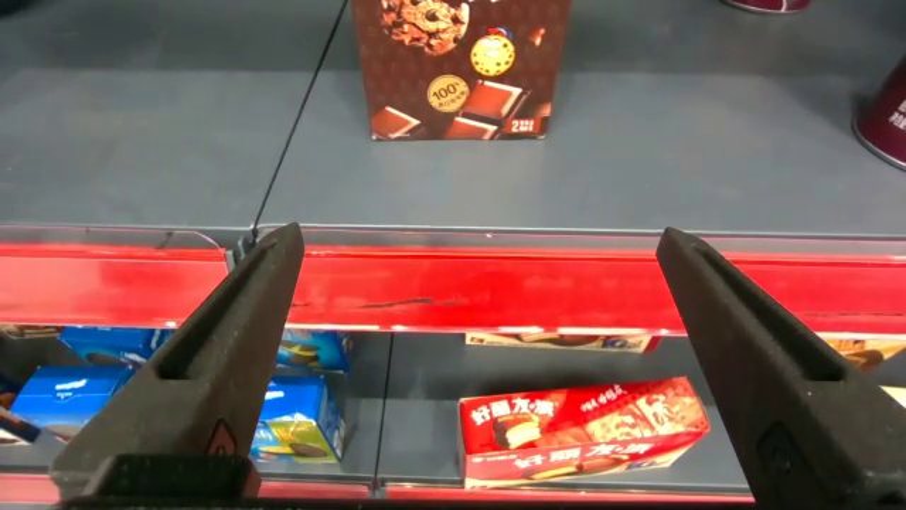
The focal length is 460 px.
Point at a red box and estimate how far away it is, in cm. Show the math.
Pixel: (542, 437)
Edges: (463, 444), (707, 420)
Apparent span = √((707 − 463)² + (444 − 420)²) = 245 px
True span ≈ 24.8 cm
Distance = focal length × true span ÷ apparent span = 460 × 24.8 ÷ 245 = 46.6 cm
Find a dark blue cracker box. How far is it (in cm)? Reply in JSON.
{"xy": [108, 346], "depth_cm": 48.4}
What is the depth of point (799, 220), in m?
0.267
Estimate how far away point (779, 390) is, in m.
0.079
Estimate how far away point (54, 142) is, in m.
0.324
